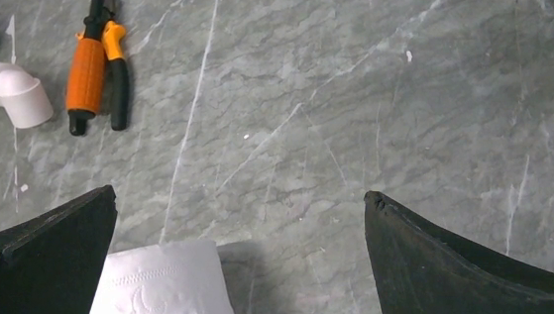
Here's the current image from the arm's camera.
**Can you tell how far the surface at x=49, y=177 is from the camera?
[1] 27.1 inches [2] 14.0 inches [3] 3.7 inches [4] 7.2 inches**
2

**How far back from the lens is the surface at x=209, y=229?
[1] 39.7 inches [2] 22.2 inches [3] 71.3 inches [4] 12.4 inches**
4

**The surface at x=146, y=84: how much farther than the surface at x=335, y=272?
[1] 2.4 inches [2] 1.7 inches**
1

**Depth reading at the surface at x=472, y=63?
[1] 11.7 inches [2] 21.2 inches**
1

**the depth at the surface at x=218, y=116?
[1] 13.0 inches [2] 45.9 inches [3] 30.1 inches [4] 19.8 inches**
1

